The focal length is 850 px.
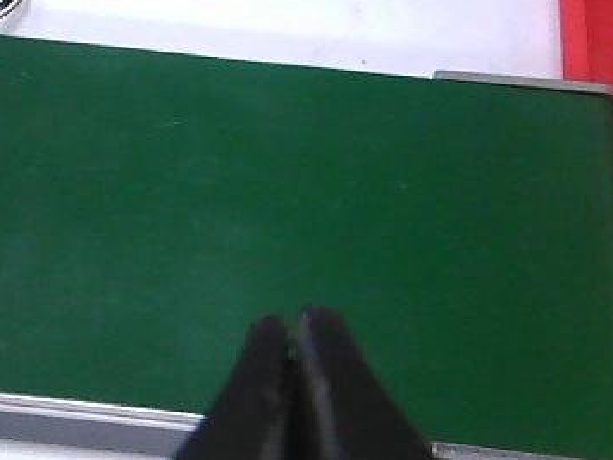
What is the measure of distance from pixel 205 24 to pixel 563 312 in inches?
9.59

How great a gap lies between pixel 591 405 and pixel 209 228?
5.78 inches

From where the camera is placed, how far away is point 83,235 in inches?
12.41

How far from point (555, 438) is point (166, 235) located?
0.499ft

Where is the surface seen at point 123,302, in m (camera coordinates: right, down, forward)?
(-0.065, 0.025, 0.305)

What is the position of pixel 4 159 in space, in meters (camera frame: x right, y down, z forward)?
(-0.117, -0.027, 0.327)

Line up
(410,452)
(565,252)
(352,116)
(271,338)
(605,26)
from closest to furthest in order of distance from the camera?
(410,452) < (271,338) < (565,252) < (352,116) < (605,26)

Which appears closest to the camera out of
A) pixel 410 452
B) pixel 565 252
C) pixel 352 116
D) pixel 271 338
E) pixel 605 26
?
pixel 410 452

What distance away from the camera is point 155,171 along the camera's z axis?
0.33 m

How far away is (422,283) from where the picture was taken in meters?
0.31

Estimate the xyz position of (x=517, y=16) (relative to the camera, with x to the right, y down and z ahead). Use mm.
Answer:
(116, -117, 458)

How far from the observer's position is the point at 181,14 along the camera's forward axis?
1.474 ft

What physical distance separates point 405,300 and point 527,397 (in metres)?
0.05

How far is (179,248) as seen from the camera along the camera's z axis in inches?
12.39

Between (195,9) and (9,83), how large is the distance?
0.14 meters

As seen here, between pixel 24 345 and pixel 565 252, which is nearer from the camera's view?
pixel 24 345

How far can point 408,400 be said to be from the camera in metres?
0.29

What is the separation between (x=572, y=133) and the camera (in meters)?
0.34

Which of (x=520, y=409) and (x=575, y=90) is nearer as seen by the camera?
(x=520, y=409)

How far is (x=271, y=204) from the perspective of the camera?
324 millimetres

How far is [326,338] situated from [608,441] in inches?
8.62

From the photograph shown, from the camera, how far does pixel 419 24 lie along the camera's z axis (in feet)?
1.49

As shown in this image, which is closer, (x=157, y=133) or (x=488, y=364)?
(x=488, y=364)
